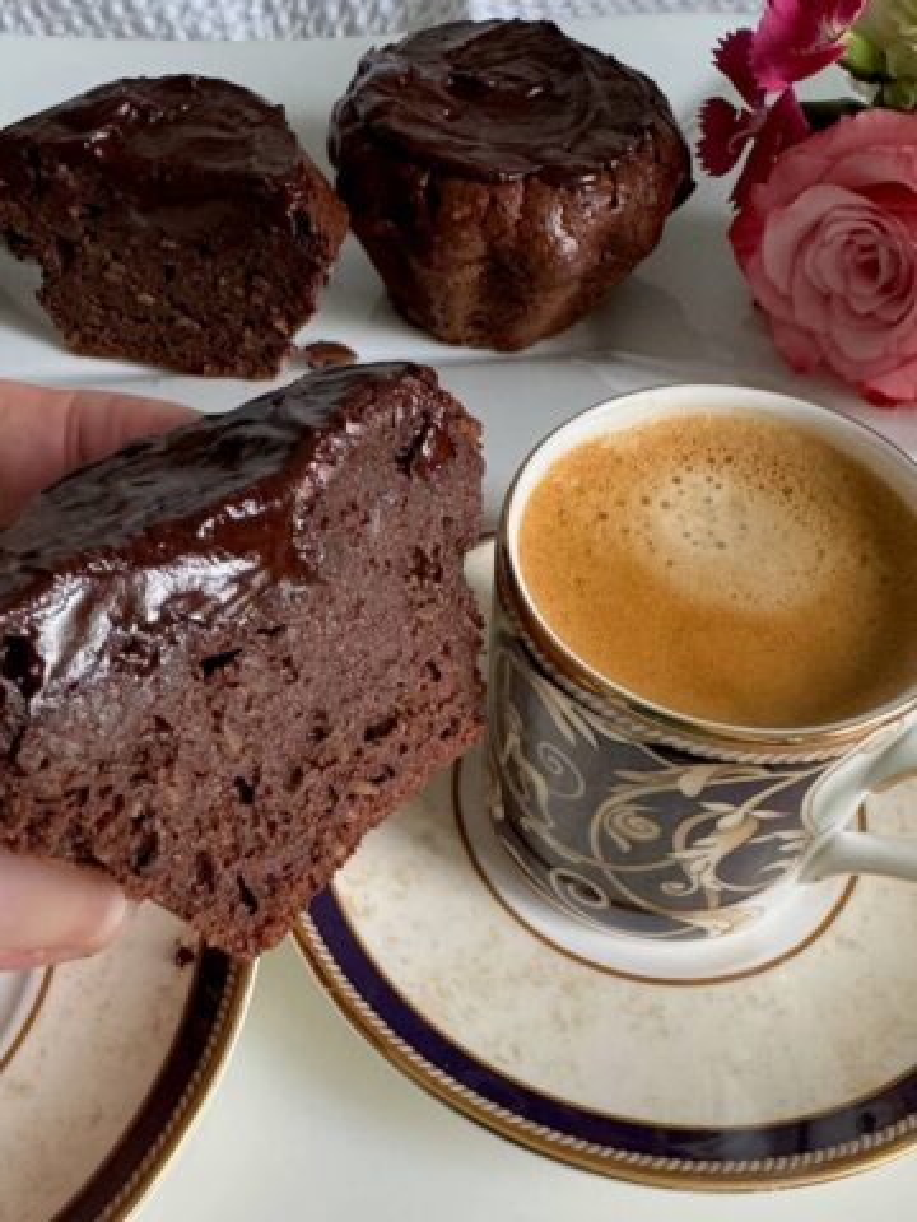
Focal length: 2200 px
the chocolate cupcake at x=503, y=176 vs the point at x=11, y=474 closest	point at x=11, y=474
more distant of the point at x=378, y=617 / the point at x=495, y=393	point at x=495, y=393
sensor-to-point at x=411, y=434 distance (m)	0.317
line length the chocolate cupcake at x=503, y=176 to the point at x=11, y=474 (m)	0.122
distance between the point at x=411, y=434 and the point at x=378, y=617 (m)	0.027
